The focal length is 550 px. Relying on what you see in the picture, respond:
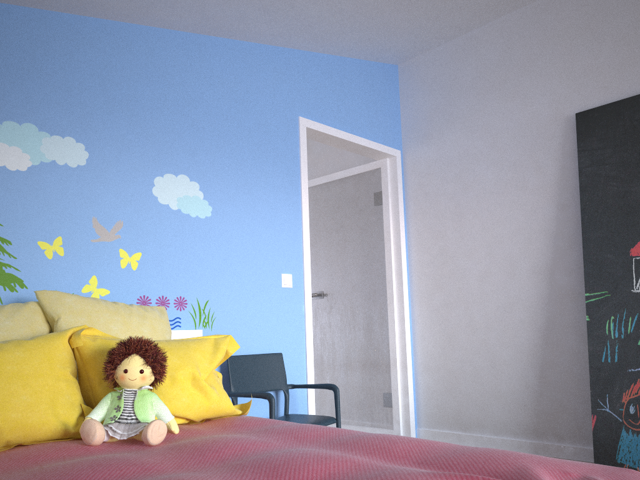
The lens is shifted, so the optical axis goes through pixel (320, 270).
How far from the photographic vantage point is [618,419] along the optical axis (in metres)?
2.85

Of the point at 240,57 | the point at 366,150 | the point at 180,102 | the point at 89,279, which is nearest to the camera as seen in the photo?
the point at 89,279

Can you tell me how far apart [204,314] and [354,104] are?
1.91 m

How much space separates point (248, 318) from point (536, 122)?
7.09 ft

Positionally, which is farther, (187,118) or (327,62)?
(327,62)

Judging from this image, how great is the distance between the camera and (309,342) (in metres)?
3.31

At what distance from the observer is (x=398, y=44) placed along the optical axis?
383 cm

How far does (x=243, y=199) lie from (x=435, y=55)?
1.98 metres

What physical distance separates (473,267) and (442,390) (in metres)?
0.88

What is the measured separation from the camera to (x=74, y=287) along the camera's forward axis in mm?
2399

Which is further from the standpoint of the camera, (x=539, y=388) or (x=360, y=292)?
(x=360, y=292)

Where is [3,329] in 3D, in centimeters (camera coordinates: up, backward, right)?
(-20, -190, -108)

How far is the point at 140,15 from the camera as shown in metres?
2.67

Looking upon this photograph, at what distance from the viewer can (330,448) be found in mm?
1469

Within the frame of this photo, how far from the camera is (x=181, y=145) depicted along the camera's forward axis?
2.85 metres

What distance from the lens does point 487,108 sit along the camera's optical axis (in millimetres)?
3723

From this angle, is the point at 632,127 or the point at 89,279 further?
the point at 632,127

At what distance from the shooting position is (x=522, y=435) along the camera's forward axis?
3420mm

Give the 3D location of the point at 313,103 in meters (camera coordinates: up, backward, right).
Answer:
(1.08, -3.58, -0.04)

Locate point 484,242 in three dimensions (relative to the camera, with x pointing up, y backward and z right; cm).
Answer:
(19, -368, 110)

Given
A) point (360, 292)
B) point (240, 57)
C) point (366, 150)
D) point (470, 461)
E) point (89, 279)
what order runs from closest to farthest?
point (470, 461), point (89, 279), point (240, 57), point (366, 150), point (360, 292)

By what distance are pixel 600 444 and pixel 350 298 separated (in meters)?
2.01

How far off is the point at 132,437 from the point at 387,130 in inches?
121
